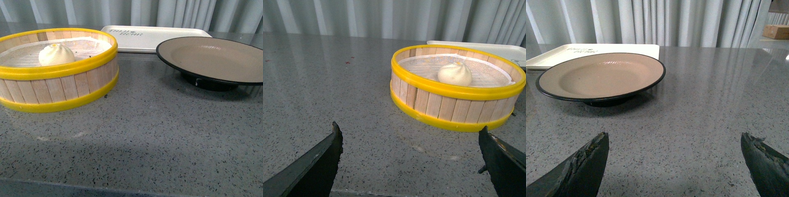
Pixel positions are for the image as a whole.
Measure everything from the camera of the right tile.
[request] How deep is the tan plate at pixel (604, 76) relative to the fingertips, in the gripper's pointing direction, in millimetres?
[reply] 253 millimetres
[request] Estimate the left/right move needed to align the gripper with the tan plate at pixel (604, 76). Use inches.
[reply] left: 4.9 inches
